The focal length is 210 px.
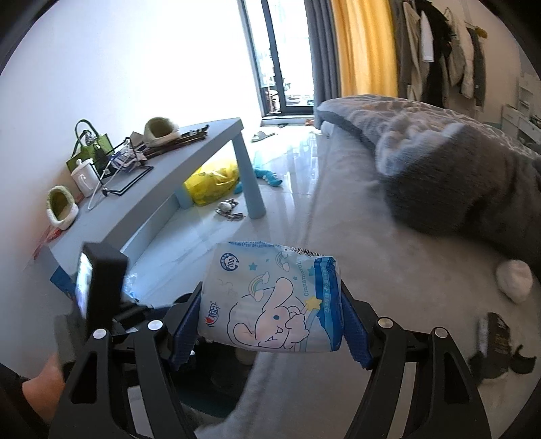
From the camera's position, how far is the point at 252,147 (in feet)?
5.226

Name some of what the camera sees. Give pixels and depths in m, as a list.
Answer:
- tissue pack (270, 300): 0.097 m

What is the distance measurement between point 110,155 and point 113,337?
0.808 metres

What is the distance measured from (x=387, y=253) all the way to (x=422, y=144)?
12.6 cm

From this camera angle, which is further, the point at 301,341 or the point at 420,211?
the point at 420,211

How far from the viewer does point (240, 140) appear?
28.62 inches

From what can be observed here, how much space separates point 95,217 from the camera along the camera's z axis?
36.0cm

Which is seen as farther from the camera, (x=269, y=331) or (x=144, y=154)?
(x=144, y=154)

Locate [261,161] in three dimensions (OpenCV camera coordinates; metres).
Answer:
(-0.056, -0.461, 1.377)

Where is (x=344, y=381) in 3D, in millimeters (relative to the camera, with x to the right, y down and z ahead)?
(57, 118, 120)

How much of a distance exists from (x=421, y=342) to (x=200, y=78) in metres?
1.624

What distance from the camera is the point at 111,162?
512mm

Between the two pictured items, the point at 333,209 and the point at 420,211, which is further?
the point at 333,209

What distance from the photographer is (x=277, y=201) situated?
102.7 cm

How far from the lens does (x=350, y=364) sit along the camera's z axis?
129 mm

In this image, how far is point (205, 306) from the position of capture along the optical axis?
0.094 meters

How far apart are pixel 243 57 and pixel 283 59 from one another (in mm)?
402

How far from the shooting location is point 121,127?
691 millimetres
